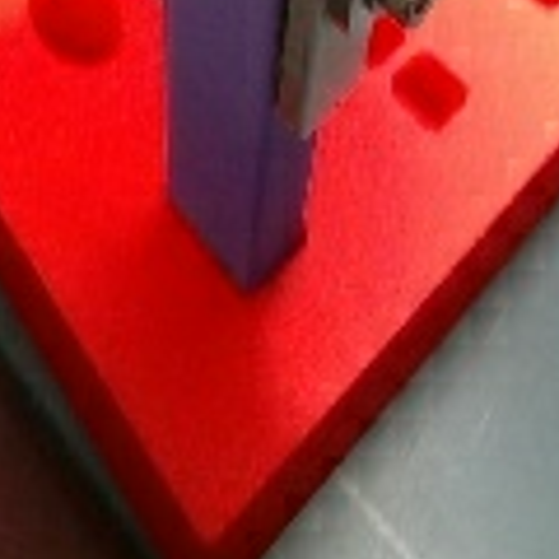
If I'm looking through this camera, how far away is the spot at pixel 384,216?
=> around 20.4 cm
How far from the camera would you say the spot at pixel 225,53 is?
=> around 14.4 cm
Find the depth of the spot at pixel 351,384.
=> around 18.4 cm
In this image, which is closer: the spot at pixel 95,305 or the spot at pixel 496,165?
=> the spot at pixel 95,305
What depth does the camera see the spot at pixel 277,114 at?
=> around 14.9 cm
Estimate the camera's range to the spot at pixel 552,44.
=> around 24.1 cm
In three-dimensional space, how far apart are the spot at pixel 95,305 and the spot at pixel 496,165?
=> around 11.8 cm
